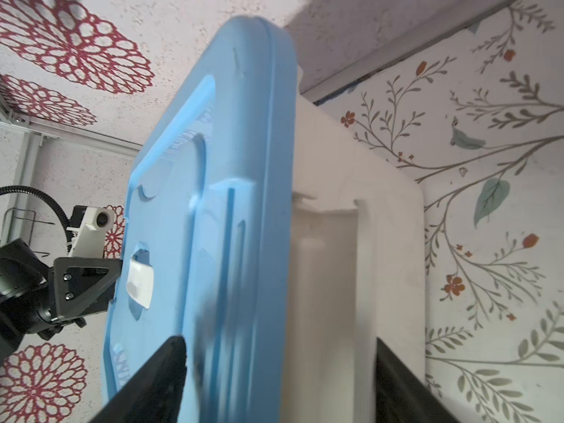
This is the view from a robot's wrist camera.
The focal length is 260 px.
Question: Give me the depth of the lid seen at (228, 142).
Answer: roughly 86 millimeters

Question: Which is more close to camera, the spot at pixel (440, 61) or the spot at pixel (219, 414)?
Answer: the spot at pixel (219, 414)

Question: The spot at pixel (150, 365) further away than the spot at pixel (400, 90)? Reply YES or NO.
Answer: NO

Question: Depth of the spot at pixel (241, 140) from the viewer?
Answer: roughly 82 millimeters

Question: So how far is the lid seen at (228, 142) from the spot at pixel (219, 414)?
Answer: roughly 77 millimeters

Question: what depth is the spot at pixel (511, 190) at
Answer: roughly 170 millimeters

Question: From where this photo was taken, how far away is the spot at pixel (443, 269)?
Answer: roughly 195 millimeters

